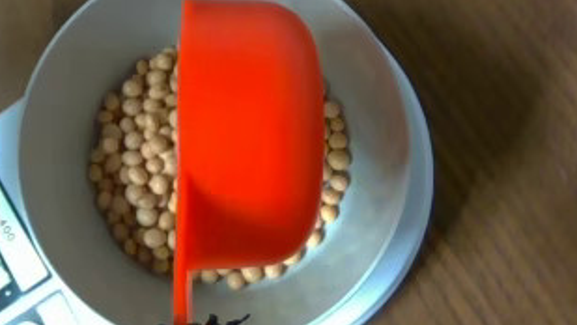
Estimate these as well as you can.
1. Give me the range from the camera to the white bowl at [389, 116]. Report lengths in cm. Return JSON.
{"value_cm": 18.3}
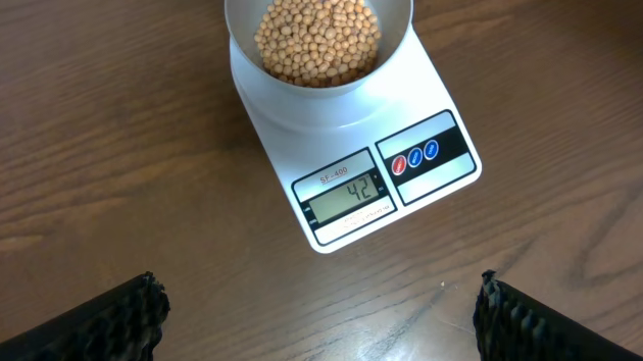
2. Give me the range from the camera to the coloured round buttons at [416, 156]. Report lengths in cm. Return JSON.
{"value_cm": 26.1}
